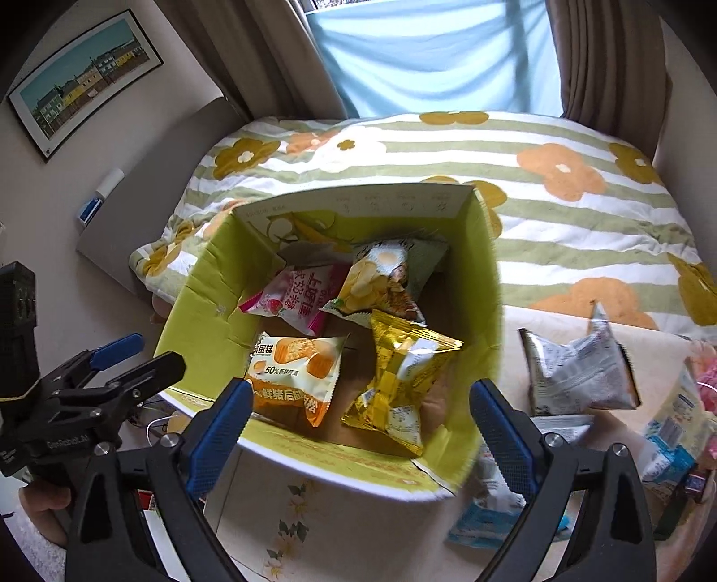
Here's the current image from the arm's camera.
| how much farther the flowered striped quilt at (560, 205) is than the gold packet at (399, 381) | 31 cm. |
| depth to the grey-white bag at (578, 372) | 16 cm. |
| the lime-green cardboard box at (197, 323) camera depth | 28 cm. |
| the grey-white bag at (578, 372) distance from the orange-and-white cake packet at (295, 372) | 25 cm. |
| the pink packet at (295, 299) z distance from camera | 32 cm. |
